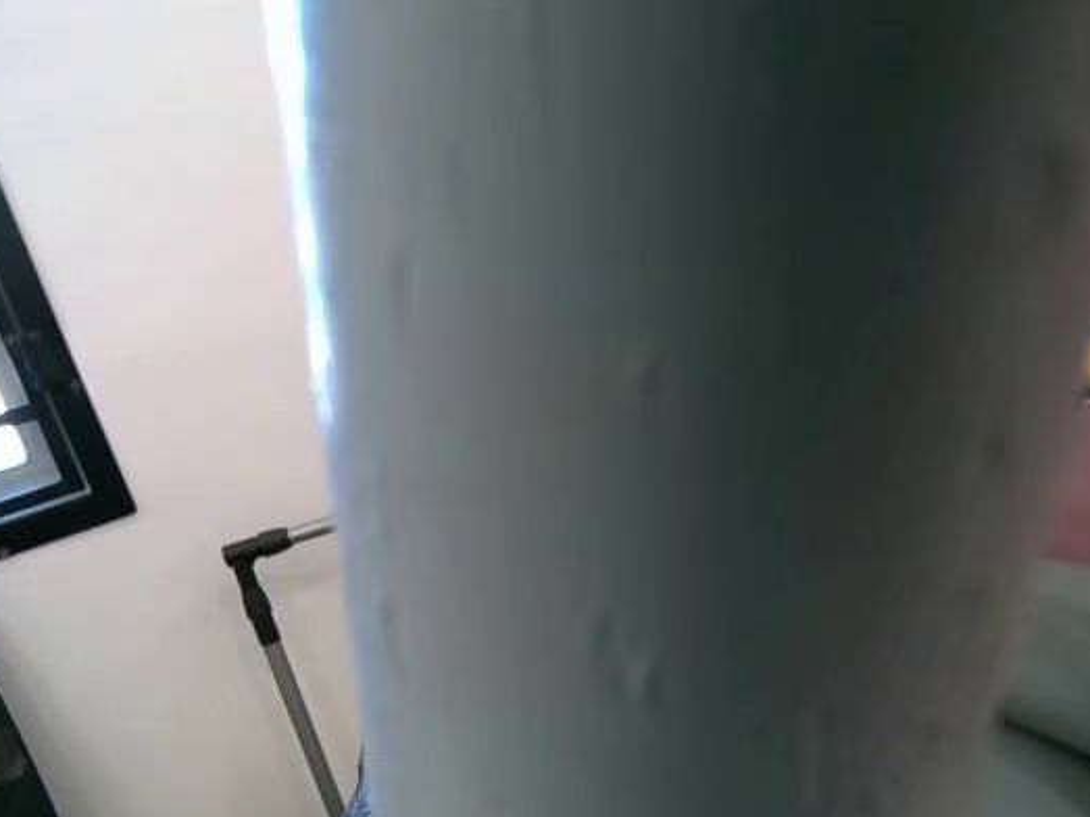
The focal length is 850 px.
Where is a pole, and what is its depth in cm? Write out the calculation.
Pixel: (701, 296)
Endpoints: (338, 500), (1045, 500)
Size in pixels = 1045 - 338 = 707 px
Physical size ~ 5.4 cm
Distance = focal length * physical size / size in pixels = 850 * 5.4 / 707 = 6.5 cm
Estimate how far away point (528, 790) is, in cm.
7.5
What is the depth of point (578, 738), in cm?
7.2
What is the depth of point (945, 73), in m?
0.058
